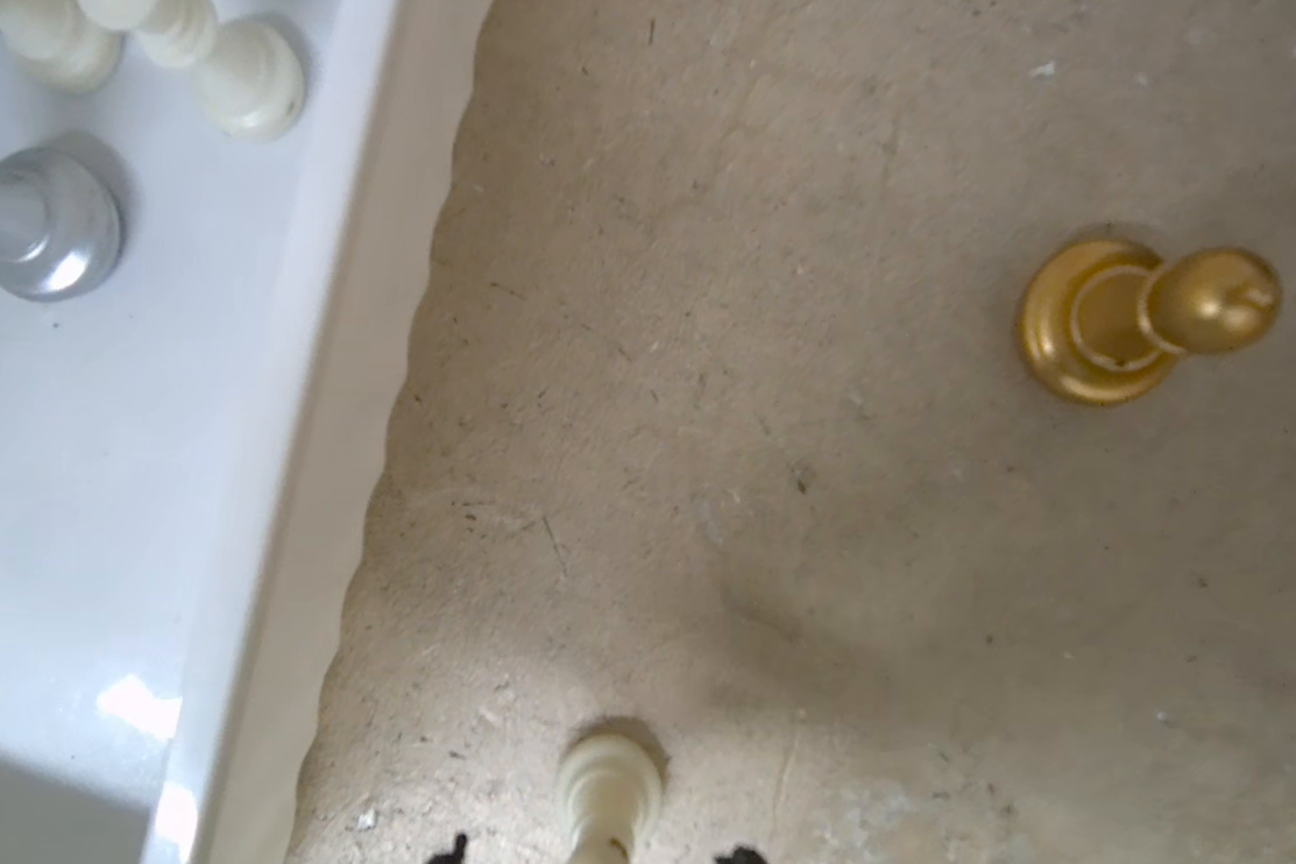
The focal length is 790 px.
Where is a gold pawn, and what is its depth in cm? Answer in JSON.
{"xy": [1117, 314], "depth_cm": 12.1}
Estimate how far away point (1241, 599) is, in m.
0.135
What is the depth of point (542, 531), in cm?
14.5
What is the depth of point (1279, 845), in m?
0.136
